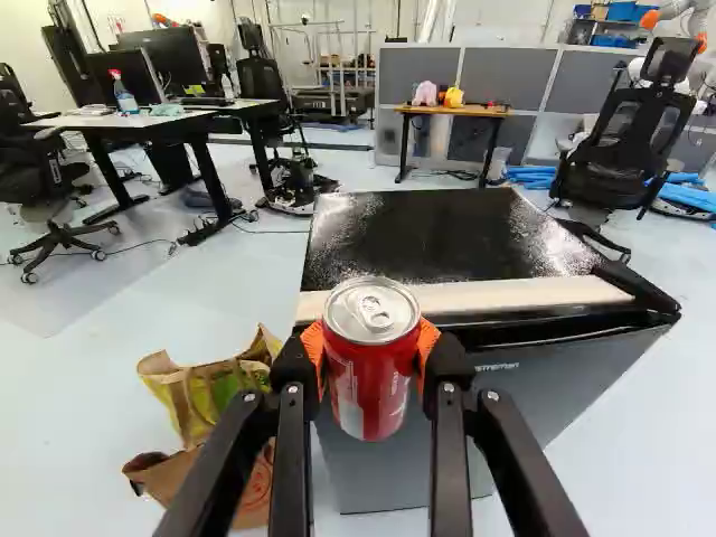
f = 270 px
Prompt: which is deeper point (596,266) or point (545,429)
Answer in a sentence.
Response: Out of point (596,266) and point (545,429), the one further from the camera is point (545,429).

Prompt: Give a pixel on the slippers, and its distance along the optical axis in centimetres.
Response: The camera can't see the slippers from here.

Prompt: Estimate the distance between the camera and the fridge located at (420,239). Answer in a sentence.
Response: The fridge located at (420,239) lies at roughly 44.7 centimetres from the camera.

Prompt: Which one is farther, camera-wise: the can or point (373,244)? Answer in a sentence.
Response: Measured from the camera, the farther of the can and point (373,244) is point (373,244).

